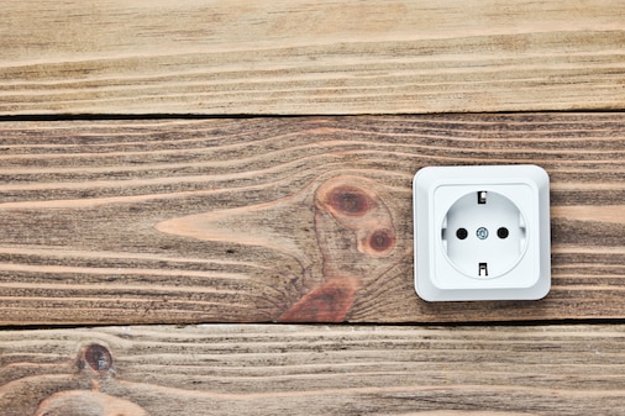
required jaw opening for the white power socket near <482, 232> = 6.8 cm
